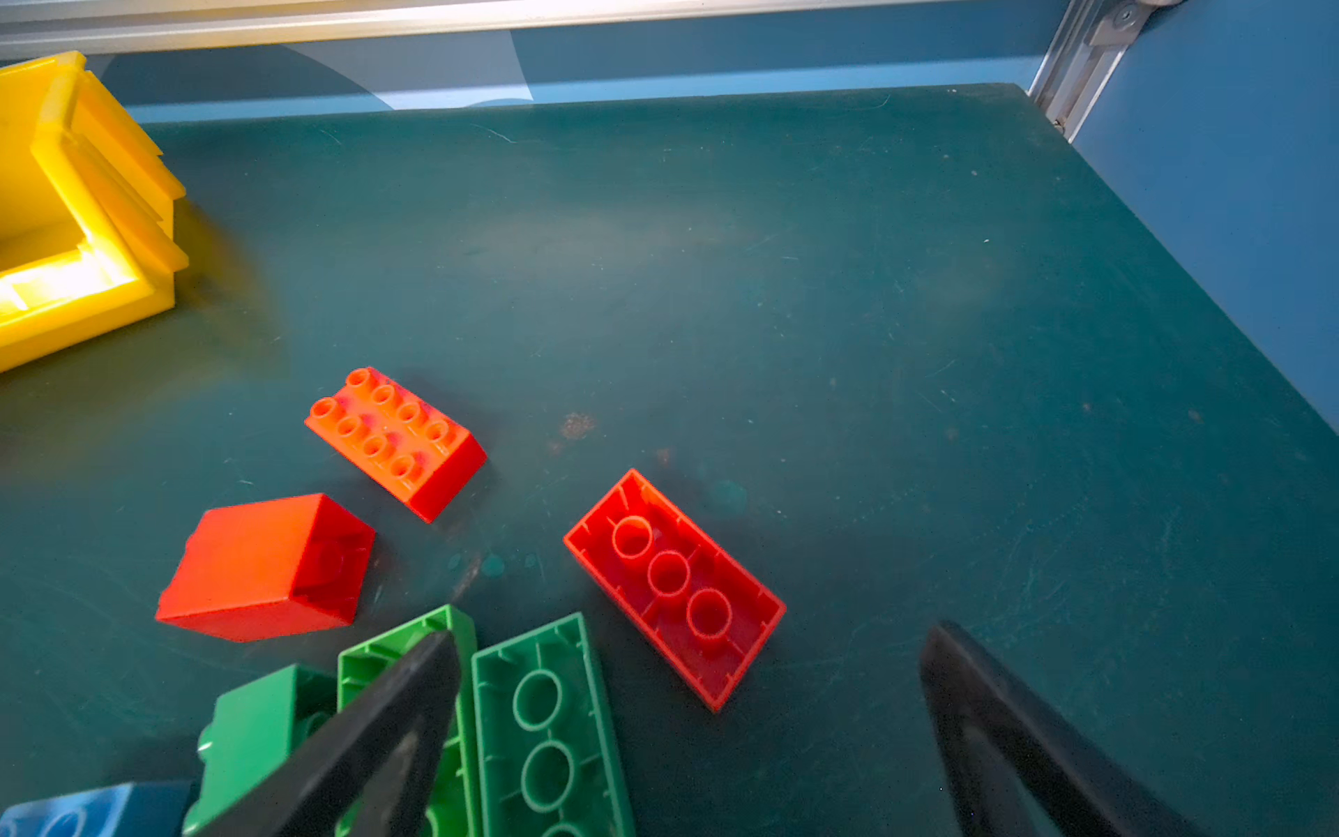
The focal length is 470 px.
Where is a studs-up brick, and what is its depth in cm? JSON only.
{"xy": [411, 448], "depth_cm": 17.6}
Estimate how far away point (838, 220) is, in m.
0.270
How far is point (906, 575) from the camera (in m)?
0.159
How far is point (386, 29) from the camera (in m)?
0.311
